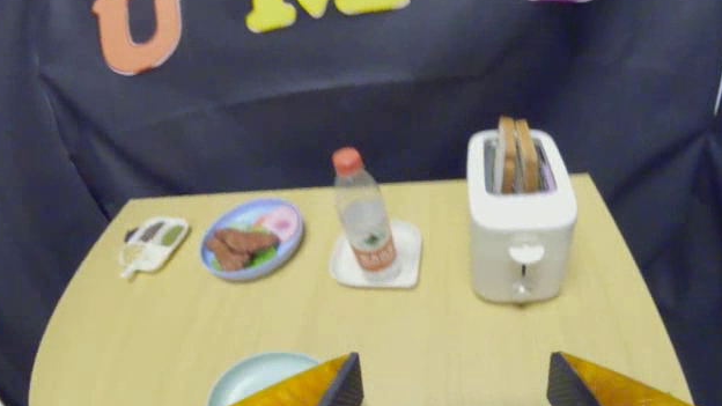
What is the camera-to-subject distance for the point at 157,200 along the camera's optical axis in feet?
2.951

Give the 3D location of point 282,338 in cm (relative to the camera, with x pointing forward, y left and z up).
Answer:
(48.8, 12.0, -21.4)

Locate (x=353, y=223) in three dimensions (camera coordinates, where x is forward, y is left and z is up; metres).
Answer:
(0.461, 0.010, -0.029)

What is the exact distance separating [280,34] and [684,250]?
44.86 inches

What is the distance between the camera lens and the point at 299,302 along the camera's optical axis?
0.540 meters

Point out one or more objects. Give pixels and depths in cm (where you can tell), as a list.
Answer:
- wooden table (448, 336): 43.7 cm
- white toaster (521, 226): 35.6 cm
- pale green plate (252, 378): 42.3 cm
- small white dish (154, 244): 70.1 cm
- water bottle (363, 216)

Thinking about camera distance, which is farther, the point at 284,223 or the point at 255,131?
the point at 255,131

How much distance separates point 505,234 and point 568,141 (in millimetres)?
503

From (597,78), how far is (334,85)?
1.820 feet

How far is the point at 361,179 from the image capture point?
43.1cm

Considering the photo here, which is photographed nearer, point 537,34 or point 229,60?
point 537,34

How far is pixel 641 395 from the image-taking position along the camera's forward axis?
7.8 cm

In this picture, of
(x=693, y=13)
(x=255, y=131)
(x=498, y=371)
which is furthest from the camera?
(x=255, y=131)

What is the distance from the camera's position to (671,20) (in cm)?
46.3

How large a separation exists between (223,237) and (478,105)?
58.2 cm

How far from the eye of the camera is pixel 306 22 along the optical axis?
682mm

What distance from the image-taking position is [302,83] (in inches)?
29.96

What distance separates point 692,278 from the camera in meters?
0.638
